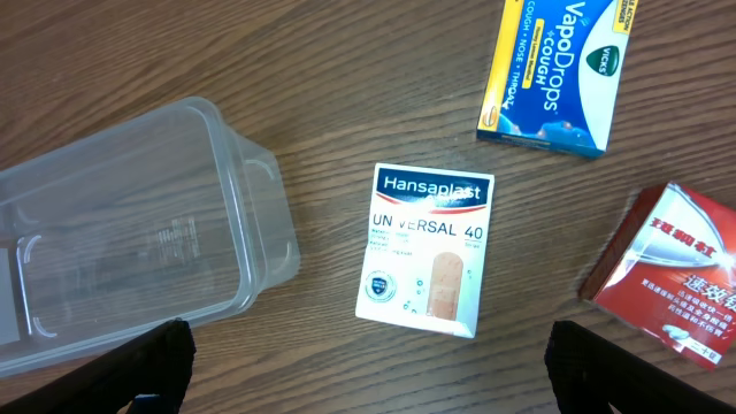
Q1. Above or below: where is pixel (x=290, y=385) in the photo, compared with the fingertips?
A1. below

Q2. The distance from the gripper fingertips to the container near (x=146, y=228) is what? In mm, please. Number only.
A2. 318

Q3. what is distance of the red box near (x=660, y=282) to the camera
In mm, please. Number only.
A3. 217

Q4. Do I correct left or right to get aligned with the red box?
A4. right

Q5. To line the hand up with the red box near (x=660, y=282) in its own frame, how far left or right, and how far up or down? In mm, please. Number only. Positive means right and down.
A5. 174, 60

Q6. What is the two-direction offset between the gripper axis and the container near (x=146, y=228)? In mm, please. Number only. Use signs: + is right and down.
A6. -202, 90

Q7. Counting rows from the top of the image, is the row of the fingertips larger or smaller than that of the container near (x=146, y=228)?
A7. larger

